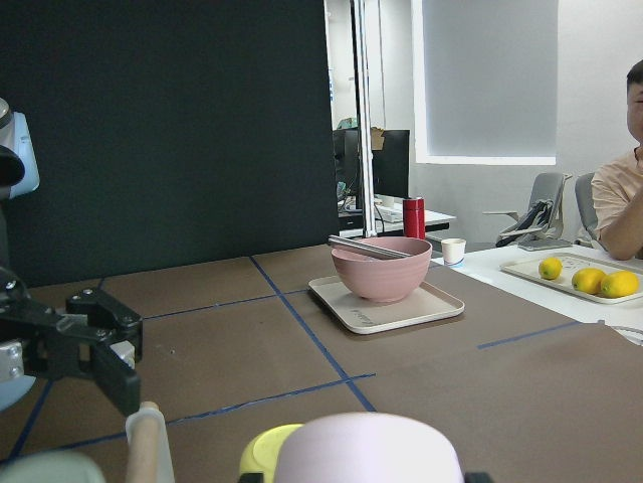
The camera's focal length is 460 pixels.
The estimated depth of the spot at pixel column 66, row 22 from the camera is 115 cm.
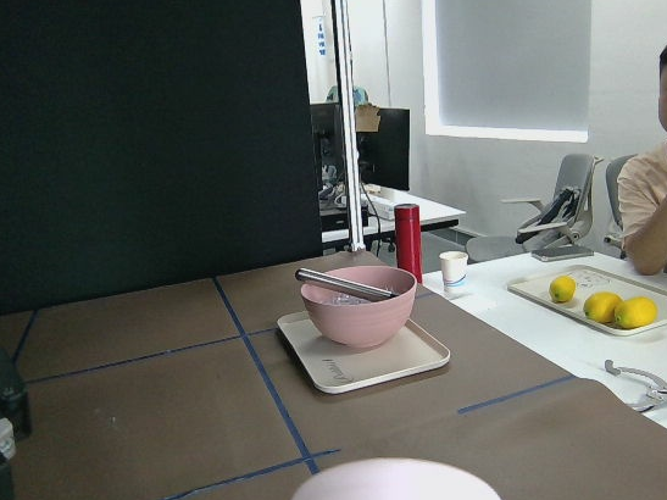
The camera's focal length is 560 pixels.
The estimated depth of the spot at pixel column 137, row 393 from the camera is 92 cm.
